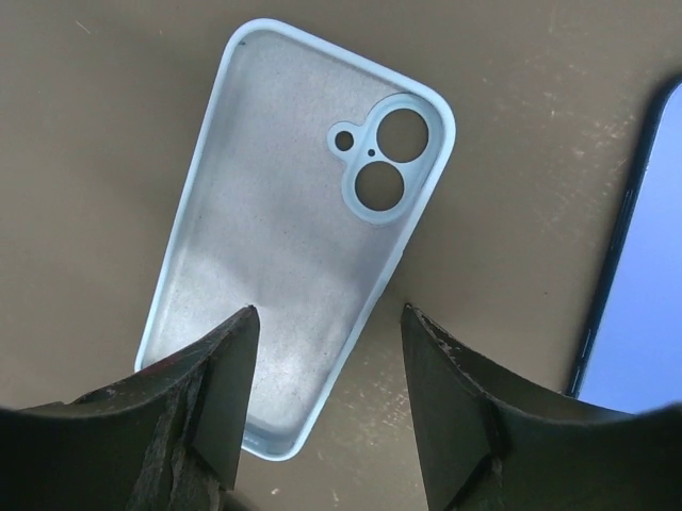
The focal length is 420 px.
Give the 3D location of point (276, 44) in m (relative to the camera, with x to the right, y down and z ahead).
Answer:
(-0.020, -0.068, 0.130)

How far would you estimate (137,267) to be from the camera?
167 mm

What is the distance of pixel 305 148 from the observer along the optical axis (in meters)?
0.138

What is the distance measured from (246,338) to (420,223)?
0.068 metres

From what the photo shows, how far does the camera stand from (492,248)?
13.8 centimetres

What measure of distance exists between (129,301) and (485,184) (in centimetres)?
14.6

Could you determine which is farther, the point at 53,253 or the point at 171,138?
the point at 53,253

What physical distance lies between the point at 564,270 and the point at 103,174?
169 millimetres

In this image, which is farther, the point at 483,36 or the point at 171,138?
the point at 171,138

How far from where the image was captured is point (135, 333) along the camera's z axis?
0.581 ft

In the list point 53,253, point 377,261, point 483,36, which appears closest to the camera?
point 483,36

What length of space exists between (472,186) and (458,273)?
1.16 inches

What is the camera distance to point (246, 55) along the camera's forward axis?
133 millimetres

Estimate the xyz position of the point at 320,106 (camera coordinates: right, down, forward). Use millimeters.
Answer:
(-7, -49, 133)

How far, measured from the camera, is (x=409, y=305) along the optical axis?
0.145 metres

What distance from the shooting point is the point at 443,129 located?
0.418 feet

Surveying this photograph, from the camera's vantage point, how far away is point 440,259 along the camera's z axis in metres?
0.142

